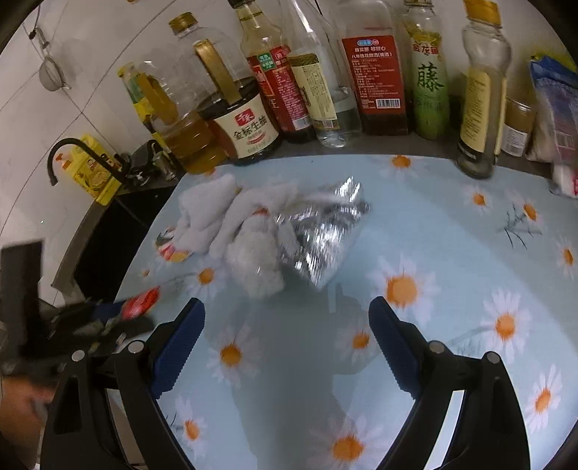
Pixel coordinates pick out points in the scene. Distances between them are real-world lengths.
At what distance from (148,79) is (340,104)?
0.277 metres

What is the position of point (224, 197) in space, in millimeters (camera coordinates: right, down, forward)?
(-62, -37, 212)

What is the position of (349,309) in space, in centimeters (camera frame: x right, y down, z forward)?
(4.9, 6.0, 17.5)

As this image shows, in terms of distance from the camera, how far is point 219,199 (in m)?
0.210

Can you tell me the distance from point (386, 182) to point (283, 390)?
22.8cm

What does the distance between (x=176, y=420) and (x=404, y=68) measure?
46.7 cm

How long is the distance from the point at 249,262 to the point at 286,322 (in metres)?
0.061

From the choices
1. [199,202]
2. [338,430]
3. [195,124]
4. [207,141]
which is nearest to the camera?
[338,430]

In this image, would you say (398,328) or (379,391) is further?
(379,391)

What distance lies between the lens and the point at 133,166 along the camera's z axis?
533 mm

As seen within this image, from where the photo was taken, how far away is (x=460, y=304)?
0.454ft

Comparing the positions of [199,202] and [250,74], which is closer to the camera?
[199,202]

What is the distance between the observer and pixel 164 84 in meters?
0.253

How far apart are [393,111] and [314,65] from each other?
11.6cm

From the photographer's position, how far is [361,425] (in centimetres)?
11.7

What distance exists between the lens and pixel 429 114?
21.4 cm

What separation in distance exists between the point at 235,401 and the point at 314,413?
0.071 metres

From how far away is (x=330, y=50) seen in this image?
0.185 meters

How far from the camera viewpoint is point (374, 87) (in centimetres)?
21.7

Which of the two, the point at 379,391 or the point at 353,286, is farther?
the point at 353,286

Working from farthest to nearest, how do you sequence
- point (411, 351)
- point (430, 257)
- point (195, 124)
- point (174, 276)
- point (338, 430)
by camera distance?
point (195, 124), point (174, 276), point (430, 257), point (338, 430), point (411, 351)

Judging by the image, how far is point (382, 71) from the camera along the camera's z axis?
19.4 cm

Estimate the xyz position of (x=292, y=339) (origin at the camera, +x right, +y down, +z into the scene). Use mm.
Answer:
(3, 87, 176)
